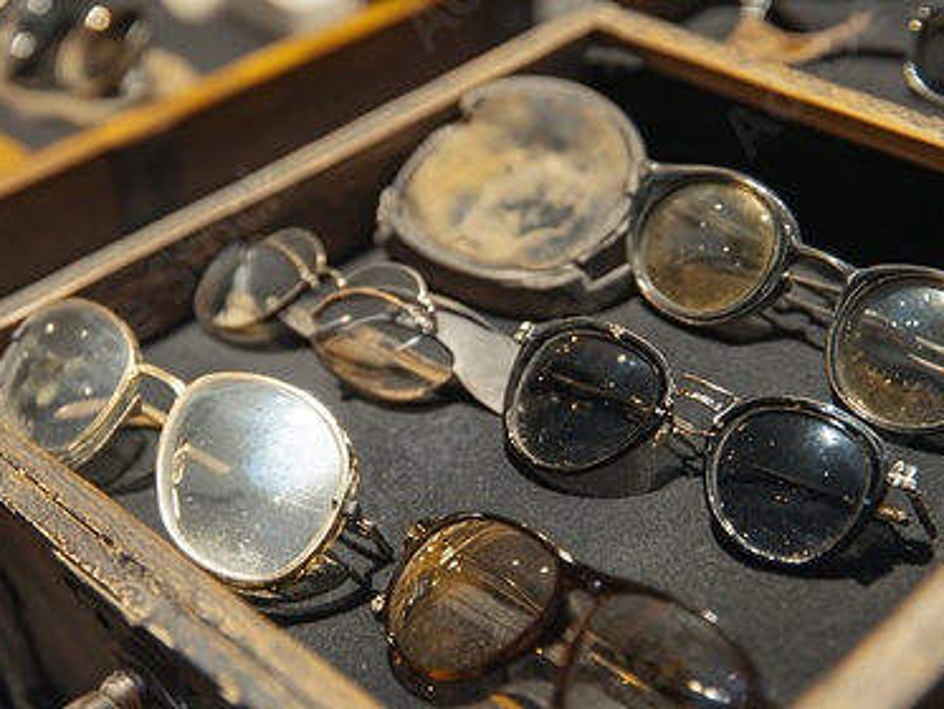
**Question:** The black sunglasses @ <747, 446>: how long, in mm? A rough figure will do.
**Answer:** 122 millimeters.

**Question:** Find the depth of the round lens @ <251, 477>. In mm, please. A rough figure will do.
**Answer:** 592 millimeters.

**Question:** Tell me if the round lens @ <251, 477> is wider than 20 millimeters.
**Answer:** Yep.

**Question:** From this vantage point, how far off is the black sunglasses @ <747, 446>, in mm? A rough figure will do.
**Answer:** 571 millimeters.

**Question:** narrower than 20 millimeters, the amber tinted lens @ <469, 598>?
**Answer:** Nope.

**Question:** Distance between the round lens @ <251, 477> and the black sunglasses @ <747, 446> please
In mm, please. A rough figure will do.
**Answer:** 139 millimeters.

